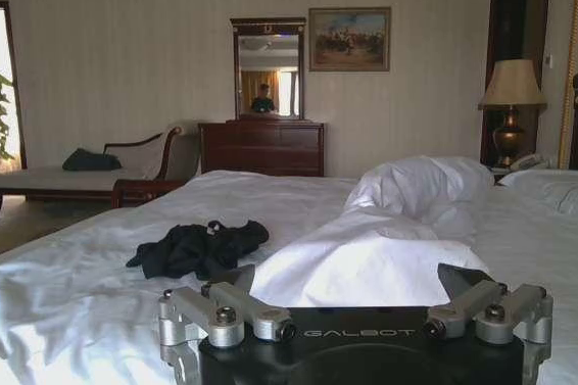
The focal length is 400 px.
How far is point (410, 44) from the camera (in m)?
3.906
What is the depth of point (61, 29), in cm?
409.6
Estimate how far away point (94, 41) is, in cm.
409.2
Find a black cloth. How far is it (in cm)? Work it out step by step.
Location: (202, 250)
Endpoints: (137, 250), (253, 250)
Size in pixels = 253 - 137 = 116 px
Physical size ≈ 26.6 cm
Distance from the camera = focal length × physical size / size in pixels = 400 × 26.6 / 116 = 91.7 cm
